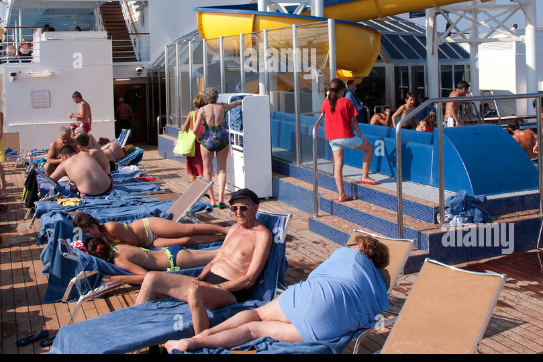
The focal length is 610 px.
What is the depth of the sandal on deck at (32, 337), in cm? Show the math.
Edges: (15, 344), (48, 331)
Actual size ≈ 25.1 cm
Apparent size = √((48 - 15)² + (344 - 331)²) = 35 px
Depth = focal length × actual size / apparent size = 610 × 25.1 / 35 = 437.5 cm
